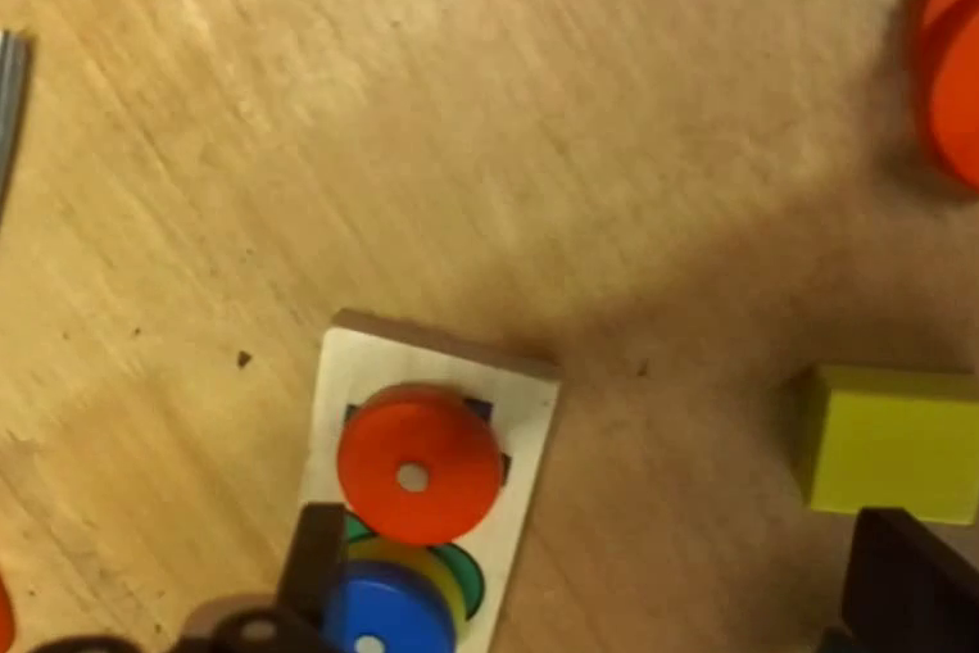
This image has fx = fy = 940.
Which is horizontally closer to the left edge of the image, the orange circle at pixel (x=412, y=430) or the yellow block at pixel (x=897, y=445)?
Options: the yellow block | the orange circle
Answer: the orange circle
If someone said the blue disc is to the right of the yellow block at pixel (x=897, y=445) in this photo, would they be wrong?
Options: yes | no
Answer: yes
